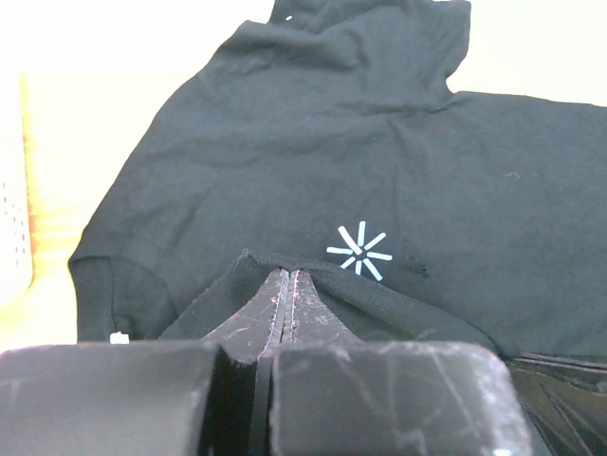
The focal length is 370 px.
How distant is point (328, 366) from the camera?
3.3cm

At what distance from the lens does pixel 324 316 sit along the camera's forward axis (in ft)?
0.305

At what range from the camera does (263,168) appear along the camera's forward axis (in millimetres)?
308

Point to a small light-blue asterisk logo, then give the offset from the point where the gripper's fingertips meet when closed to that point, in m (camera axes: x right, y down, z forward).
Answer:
(358, 253), offset (0.049, 0.000, 0.157)

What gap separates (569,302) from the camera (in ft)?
1.039

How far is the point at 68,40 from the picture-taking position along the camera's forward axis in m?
0.306

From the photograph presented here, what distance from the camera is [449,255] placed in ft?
1.025

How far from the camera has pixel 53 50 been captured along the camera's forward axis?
1.000 feet

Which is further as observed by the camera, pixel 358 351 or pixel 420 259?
pixel 420 259

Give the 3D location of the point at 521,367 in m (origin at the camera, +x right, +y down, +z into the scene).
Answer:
(0.122, 0.076, 0.209)

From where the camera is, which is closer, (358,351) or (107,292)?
(358,351)

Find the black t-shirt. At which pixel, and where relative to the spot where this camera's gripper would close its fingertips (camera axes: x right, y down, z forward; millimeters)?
[285, 161], offset (-12, -76, 160)

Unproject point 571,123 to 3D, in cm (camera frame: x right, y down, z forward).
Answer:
(24.3, -10.0, 33.6)

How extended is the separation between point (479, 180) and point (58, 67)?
36.9cm

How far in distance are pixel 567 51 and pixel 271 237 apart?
0.331 metres

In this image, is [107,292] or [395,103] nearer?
[107,292]

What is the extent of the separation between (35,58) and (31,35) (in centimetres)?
1.9

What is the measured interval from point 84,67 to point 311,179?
8.30 inches

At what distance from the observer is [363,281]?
29.6 centimetres
